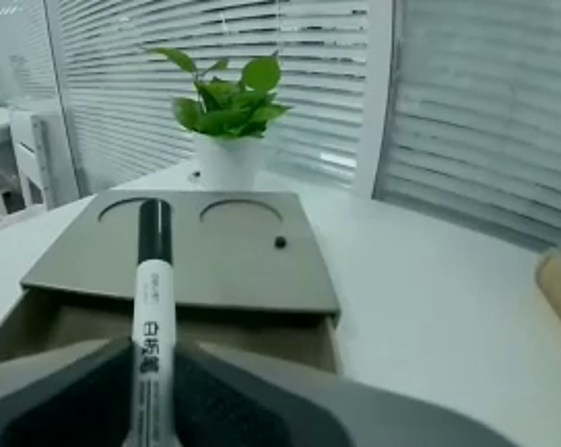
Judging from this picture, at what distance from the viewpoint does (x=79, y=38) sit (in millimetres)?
698

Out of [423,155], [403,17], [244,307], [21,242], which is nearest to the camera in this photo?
[244,307]

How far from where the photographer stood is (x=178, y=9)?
511 millimetres

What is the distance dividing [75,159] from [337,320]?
1.201 metres

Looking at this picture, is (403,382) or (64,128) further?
(64,128)

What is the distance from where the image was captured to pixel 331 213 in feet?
1.453

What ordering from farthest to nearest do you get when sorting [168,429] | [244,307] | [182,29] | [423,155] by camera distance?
[182,29] → [423,155] → [244,307] → [168,429]

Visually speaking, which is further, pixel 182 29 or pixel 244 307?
pixel 182 29

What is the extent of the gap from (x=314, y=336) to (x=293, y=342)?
1.6 centimetres

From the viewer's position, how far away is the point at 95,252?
0.231m

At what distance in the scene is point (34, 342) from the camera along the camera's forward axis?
184 millimetres

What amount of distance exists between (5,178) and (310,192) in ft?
7.901

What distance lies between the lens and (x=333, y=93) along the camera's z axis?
46.0 cm

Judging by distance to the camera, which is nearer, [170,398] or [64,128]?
[170,398]

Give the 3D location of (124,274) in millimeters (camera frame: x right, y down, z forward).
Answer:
(-115, 42, 214)

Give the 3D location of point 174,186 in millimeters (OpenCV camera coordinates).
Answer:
(-167, -59, 476)

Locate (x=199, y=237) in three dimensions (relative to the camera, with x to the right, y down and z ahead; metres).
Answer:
(-0.071, 0.014, 0.271)

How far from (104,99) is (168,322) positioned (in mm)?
890

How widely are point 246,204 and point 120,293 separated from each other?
17.3 cm

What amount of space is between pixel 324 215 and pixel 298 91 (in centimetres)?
20.4

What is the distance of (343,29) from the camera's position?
0.407 m

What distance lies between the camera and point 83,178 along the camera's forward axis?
41.26 inches

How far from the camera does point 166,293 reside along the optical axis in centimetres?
11.7
